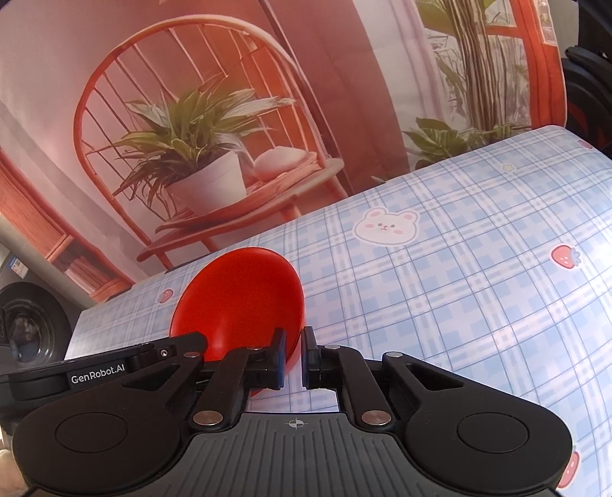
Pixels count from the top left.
Prompt: Camera-wise, the spot at pixel x=474, y=96 or the spot at pixel x=220, y=391, which is closer? Reply in plain English.
Response: The spot at pixel x=220, y=391 is nearer.

Prompt: Camera-wise, the spot at pixel x=125, y=256 or the spot at pixel x=293, y=133, which is closer? Reply in plain English.
Response: The spot at pixel x=293, y=133 is nearer.

Prompt: Camera-wise, the spot at pixel x=336, y=172 or the spot at pixel x=476, y=313, which is closer? Reply in plain English.
Response: The spot at pixel x=476, y=313 is nearer.

Prompt: Could you estimate how far the spot at pixel x=475, y=302 is from the camera? Reply in plain English.
Response: 17.8cm or so.

